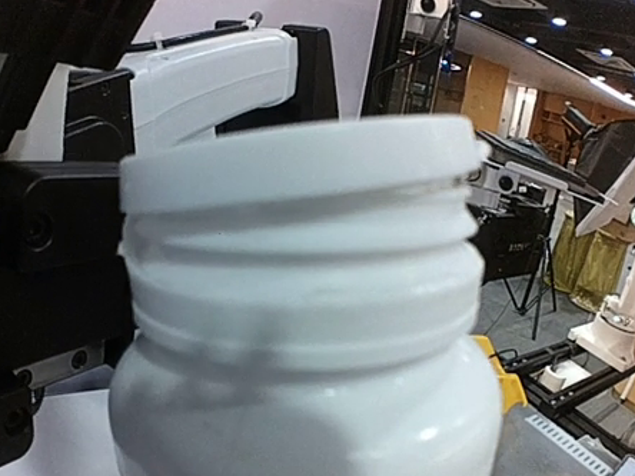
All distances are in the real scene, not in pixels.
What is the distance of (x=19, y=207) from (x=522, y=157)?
0.64m

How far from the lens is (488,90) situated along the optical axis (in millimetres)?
4385

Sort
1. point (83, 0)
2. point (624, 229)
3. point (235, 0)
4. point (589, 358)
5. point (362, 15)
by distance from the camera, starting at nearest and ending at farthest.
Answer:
point (83, 0) < point (235, 0) < point (362, 15) < point (589, 358) < point (624, 229)

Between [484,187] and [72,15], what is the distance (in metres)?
0.72

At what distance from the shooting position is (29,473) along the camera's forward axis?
0.43 metres

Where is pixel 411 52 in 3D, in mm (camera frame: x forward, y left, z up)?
(707, -144, 284)

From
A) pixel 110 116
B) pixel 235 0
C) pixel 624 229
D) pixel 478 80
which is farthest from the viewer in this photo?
pixel 478 80

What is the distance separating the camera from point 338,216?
45 millimetres

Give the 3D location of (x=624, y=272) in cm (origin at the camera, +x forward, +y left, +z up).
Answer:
(288.9, -208.4, -18.9)

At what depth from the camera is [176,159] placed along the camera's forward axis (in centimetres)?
4.6

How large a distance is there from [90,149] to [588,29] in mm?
5198

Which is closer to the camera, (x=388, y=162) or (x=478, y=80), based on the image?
(x=388, y=162)

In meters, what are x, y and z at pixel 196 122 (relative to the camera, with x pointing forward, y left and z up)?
(0.256, 0.065, 0.063)

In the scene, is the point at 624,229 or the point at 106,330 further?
the point at 624,229

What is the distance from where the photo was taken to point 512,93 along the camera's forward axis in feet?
14.48

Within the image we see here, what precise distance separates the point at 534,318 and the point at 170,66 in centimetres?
302.4

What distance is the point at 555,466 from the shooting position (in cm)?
57.6

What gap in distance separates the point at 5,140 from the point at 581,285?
3647 millimetres

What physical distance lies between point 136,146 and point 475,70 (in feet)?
15.28

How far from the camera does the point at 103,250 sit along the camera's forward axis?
106 millimetres

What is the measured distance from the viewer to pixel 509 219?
325.2cm

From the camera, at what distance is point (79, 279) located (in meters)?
0.11

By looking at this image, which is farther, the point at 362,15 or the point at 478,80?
the point at 478,80
